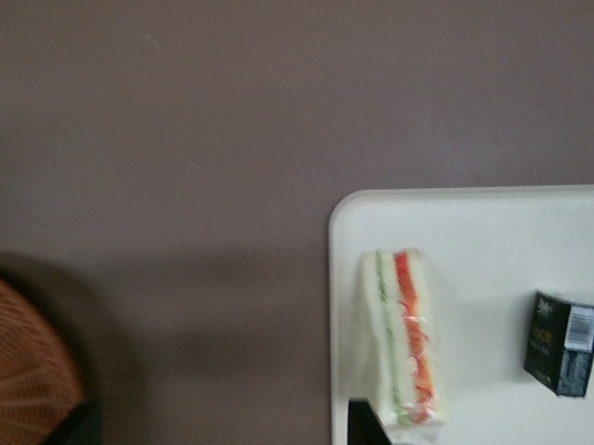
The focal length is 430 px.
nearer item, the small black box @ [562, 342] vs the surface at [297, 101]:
small black box @ [562, 342]
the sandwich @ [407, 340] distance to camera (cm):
35.6
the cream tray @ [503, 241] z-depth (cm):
38.3
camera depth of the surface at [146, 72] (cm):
39.6
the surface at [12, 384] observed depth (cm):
38.7
